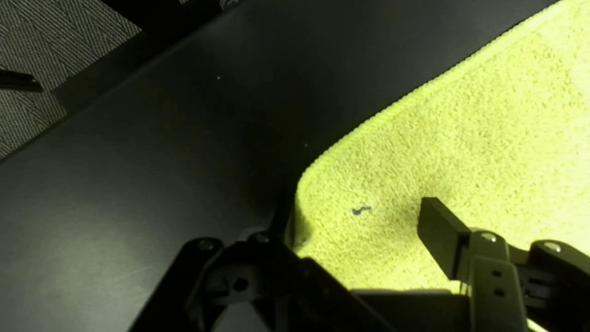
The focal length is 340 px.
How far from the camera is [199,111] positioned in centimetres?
15.3

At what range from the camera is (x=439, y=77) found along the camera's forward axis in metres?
0.162

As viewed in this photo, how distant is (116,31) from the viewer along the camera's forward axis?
82.8 centimetres

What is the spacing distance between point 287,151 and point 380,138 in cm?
4.6

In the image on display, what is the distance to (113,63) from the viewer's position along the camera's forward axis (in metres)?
0.790

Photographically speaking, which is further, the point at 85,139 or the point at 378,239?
the point at 378,239

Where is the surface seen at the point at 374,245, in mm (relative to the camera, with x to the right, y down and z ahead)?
(41, 41, 178)

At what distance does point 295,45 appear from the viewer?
5.98 inches

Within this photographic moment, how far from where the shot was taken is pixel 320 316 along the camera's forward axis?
3.12 inches

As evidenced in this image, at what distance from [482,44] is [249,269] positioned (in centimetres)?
14.9

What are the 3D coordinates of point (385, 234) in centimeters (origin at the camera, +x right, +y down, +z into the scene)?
(4.7, 3.5, 17.8)

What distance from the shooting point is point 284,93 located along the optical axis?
0.156m

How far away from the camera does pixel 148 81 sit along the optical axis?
148mm

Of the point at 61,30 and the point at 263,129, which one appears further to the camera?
the point at 61,30

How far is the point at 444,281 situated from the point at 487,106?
3.76 inches

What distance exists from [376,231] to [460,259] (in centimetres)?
5.1

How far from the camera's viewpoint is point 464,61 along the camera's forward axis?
0.532ft

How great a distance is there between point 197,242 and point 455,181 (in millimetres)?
131

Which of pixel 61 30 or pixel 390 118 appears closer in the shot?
pixel 390 118

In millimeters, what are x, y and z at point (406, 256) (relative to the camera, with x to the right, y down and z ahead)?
(59, 47, 181)

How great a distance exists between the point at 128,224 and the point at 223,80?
0.269 feet
